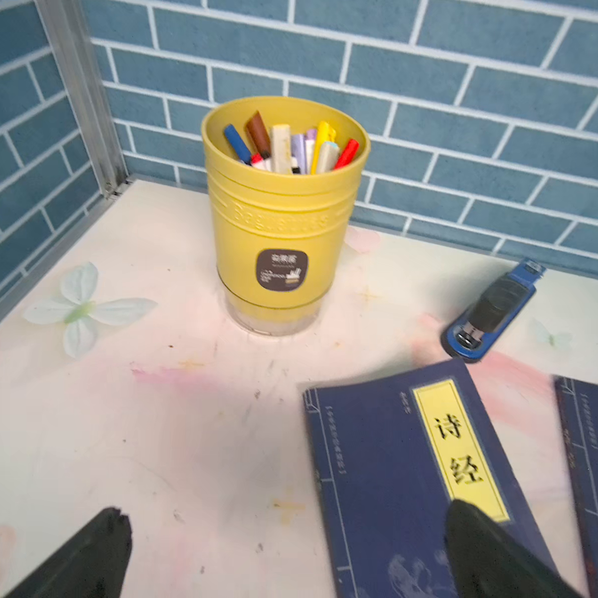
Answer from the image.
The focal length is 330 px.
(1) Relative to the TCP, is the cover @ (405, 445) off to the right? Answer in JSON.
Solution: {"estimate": true}
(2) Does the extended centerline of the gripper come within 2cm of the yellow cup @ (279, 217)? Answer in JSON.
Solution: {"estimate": false}
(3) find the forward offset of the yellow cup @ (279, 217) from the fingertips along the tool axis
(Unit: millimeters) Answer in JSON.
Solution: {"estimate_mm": 158}
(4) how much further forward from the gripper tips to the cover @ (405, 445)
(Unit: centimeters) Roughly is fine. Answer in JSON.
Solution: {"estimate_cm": 12}
